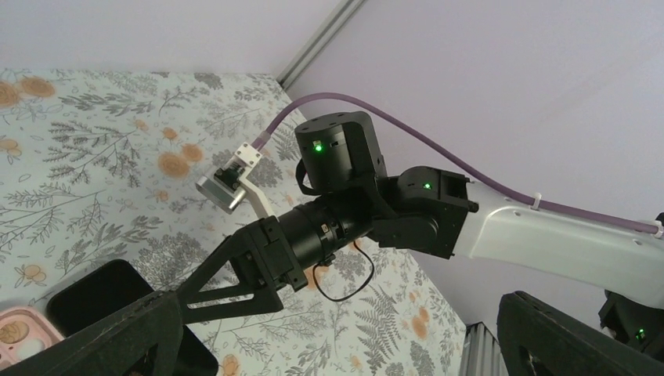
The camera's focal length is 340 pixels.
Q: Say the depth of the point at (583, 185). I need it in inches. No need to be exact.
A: 25 inches.
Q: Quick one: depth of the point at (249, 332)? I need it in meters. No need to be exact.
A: 0.38 meters.
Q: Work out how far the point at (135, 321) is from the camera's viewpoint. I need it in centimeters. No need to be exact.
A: 7 centimeters.
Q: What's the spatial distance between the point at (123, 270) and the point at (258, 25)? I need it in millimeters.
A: 455 millimeters.
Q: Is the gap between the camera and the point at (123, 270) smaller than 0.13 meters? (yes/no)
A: No.
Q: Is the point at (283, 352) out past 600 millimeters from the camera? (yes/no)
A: No.
